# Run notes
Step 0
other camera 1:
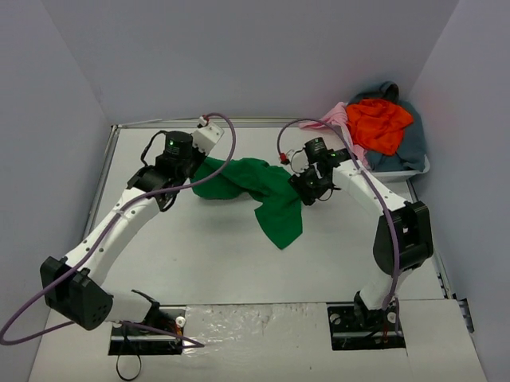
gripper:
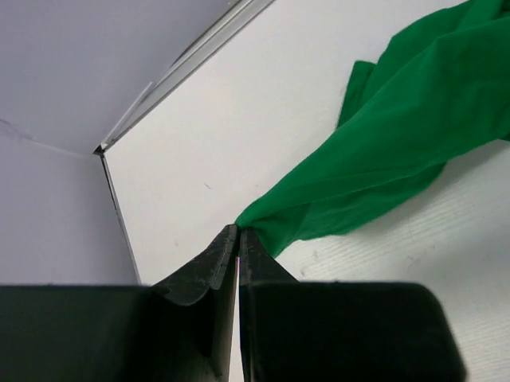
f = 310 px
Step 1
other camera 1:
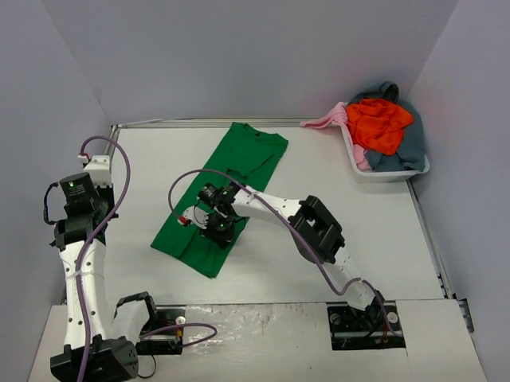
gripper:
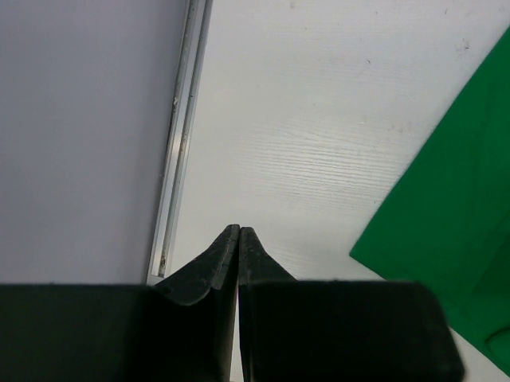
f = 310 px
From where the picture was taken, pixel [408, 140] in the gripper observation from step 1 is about 327mm away.
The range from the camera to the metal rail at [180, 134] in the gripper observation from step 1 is 402mm.
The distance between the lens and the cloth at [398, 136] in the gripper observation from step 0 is 199mm.
